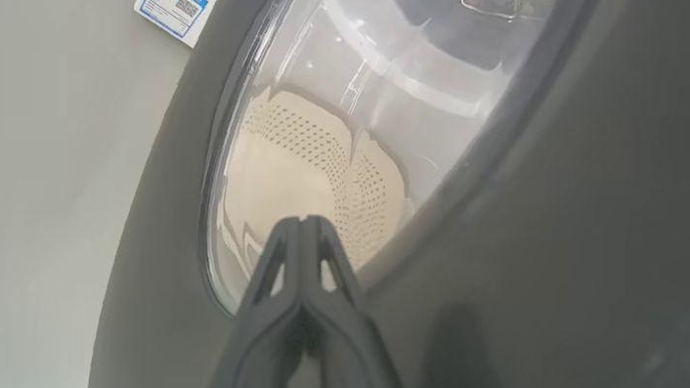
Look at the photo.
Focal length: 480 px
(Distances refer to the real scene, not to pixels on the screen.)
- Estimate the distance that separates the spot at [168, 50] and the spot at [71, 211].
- 25.4 cm.
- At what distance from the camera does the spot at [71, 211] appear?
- 53.9 cm.
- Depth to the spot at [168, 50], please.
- 64.0 cm.
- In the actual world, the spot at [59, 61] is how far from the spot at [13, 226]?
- 20.6 cm.
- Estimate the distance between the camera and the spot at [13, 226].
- 50.3 cm.
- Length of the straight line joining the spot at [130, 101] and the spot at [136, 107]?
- 1.0 cm.
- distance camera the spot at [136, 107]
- 60.1 cm.
